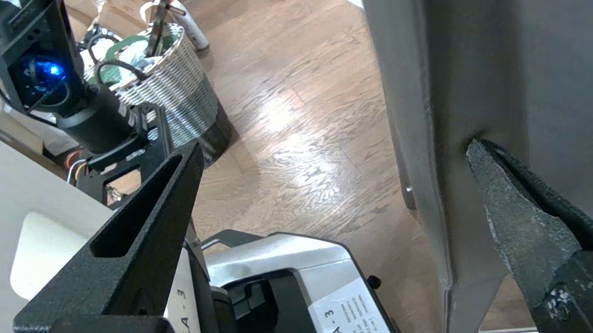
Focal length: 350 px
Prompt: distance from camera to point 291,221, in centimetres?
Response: 95.1 centimetres

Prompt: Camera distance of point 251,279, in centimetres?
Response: 59.7 centimetres

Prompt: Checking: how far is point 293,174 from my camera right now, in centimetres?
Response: 103.9 centimetres

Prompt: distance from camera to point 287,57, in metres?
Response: 1.396 metres

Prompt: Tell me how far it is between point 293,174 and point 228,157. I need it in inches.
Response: 10.5 inches

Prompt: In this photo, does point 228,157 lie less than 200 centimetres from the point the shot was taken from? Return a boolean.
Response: True

